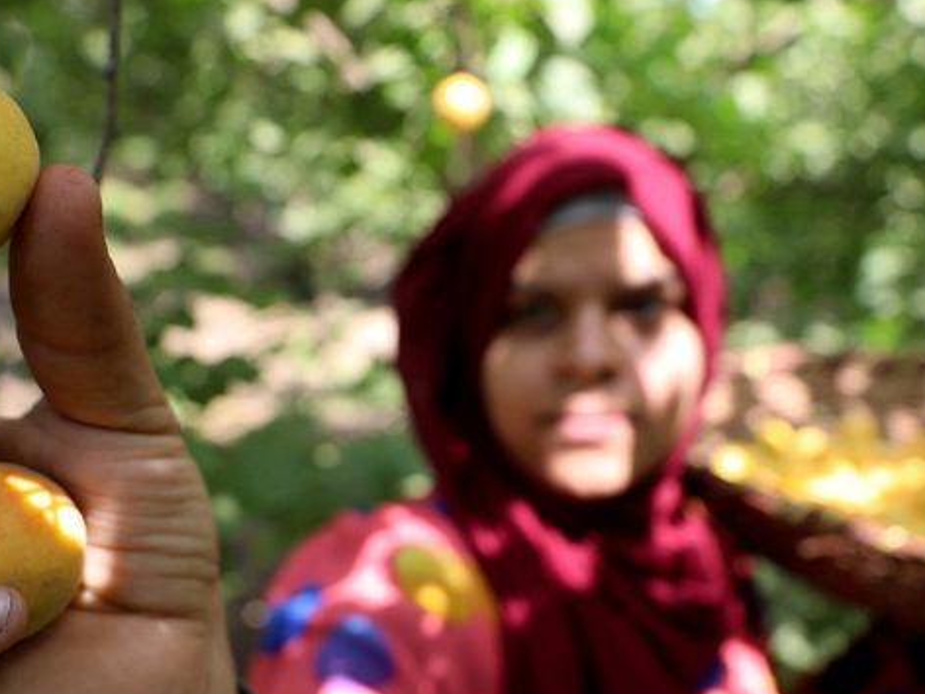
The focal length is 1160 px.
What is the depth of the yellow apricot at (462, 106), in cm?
58.6
